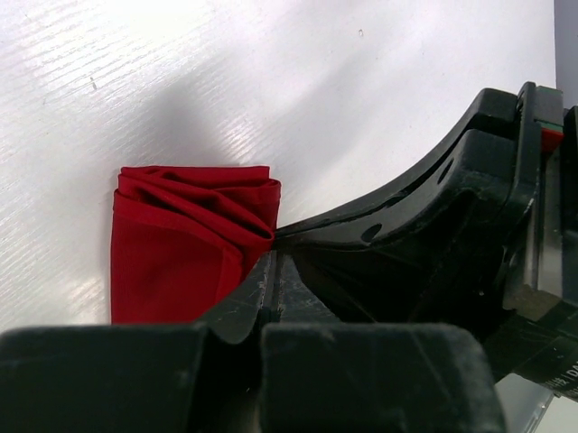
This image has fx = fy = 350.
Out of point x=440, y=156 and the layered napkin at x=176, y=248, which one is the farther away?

layered napkin at x=176, y=248

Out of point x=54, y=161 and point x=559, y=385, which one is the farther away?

point x=54, y=161

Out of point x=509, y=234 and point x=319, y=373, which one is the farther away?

point x=509, y=234

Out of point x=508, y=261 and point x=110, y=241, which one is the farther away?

point x=110, y=241

